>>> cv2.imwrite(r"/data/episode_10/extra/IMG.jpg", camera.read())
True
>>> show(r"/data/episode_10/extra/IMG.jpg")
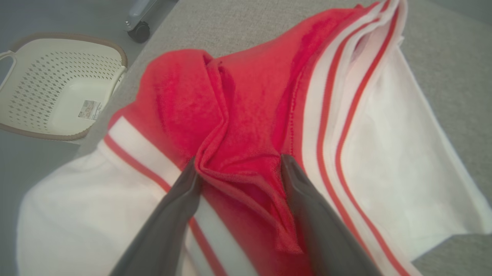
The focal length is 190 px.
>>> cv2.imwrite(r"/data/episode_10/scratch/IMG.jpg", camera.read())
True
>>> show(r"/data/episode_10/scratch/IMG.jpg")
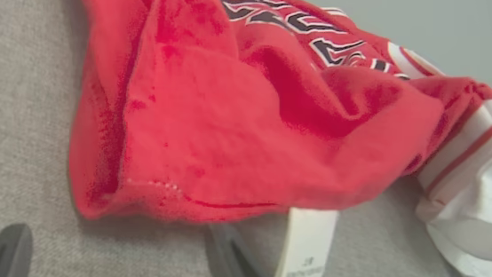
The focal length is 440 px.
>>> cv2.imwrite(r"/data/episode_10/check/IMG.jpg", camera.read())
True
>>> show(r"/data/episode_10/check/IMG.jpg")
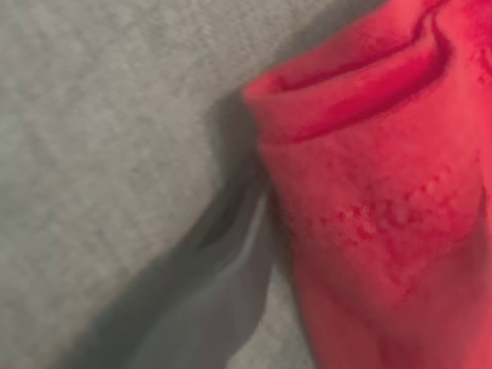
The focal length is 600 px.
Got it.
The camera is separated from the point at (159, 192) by 8.2 centimetres.
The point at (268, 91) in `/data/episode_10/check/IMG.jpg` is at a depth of 9.0 centimetres.
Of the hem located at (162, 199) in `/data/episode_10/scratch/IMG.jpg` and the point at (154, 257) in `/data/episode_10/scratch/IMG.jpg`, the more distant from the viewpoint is the point at (154, 257) in `/data/episode_10/scratch/IMG.jpg`.
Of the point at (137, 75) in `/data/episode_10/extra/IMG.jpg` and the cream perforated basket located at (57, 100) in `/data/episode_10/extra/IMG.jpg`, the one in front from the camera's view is the point at (137, 75) in `/data/episode_10/extra/IMG.jpg`.
